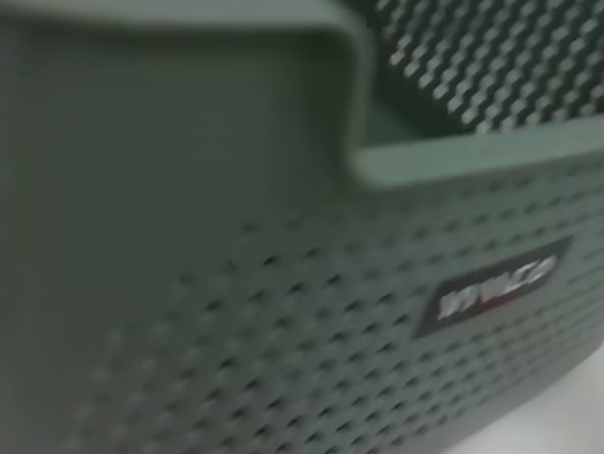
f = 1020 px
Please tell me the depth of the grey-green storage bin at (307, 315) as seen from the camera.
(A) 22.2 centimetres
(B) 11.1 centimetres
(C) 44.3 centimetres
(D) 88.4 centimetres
A
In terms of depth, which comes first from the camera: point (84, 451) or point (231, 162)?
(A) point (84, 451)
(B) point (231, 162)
B
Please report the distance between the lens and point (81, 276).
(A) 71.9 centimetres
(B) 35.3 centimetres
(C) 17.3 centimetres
C
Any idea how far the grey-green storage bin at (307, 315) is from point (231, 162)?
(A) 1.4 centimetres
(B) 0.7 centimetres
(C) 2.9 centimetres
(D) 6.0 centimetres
D
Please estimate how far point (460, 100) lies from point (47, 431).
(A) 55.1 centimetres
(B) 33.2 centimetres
B
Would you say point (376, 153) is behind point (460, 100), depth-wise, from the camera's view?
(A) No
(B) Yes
A
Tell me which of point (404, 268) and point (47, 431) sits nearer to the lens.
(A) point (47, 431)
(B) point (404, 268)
A
